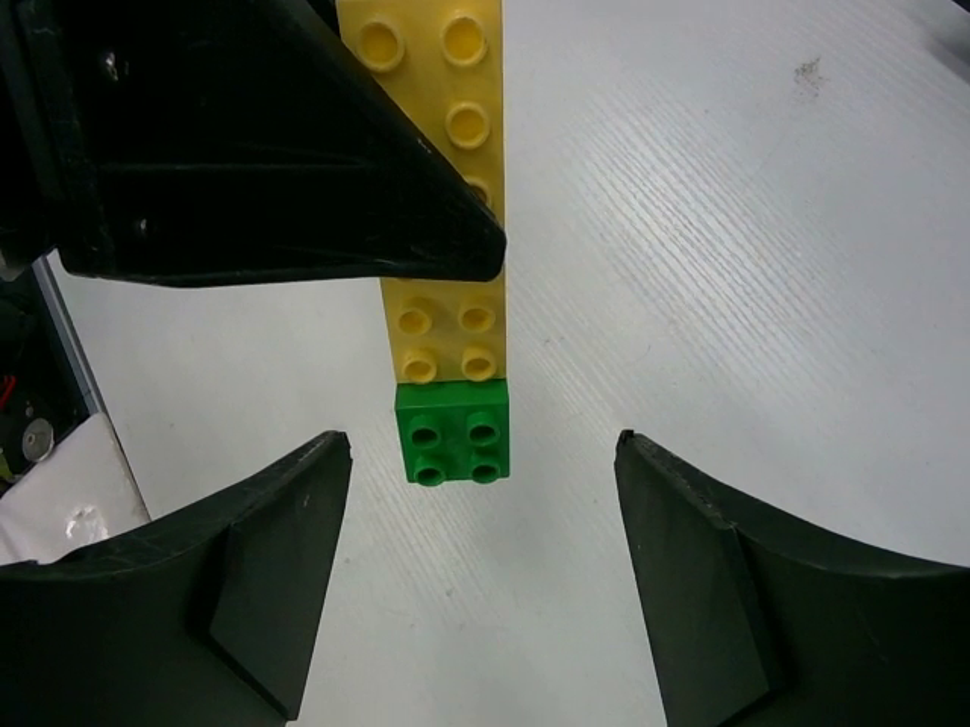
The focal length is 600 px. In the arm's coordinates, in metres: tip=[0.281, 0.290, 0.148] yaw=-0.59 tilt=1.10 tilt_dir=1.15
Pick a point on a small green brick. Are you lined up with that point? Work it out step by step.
Small green brick: pixel (452, 423)
Going straight down, the gripper lands at: (497, 448)
Gap right in the image ≈ -0.010 m
Gap up in the image ≈ 0.006 m
Image right, in the arm's axes = (cos(yaw), sin(yaw)) = (cos(-0.59), sin(-0.59)) = (0.831, -0.556)
Image up, in the arm's axes = (-sin(yaw), cos(yaw)) = (0.556, 0.831)
Move = gap right × image right + gap up × image up = -0.010 × (0.831, -0.556) + 0.006 × (0.556, 0.831) = (-0.005, 0.011) m
New position = tip + move = (0.281, 0.290) + (-0.005, 0.011) = (0.276, 0.301) m
Distance to move = √((-0.005)² + 0.011²) = 0.012 m
Lined up (within 0.02 m)? 0.012 < 0.02, so yes
